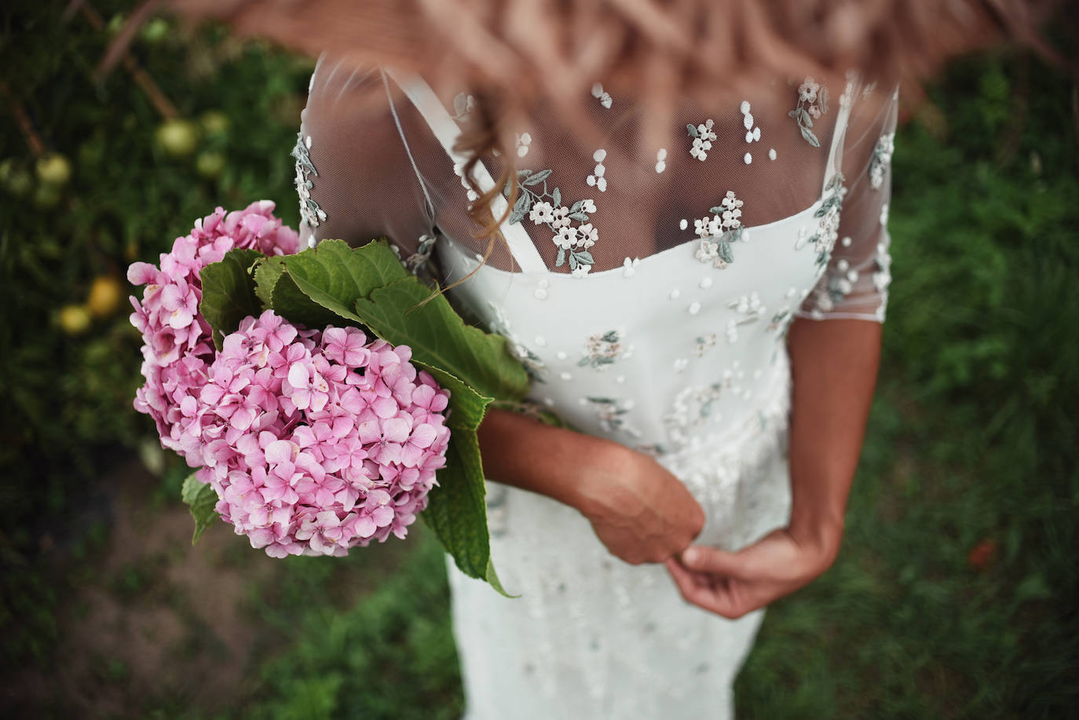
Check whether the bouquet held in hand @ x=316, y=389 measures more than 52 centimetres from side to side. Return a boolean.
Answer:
false
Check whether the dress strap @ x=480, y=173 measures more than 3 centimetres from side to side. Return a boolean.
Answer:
false
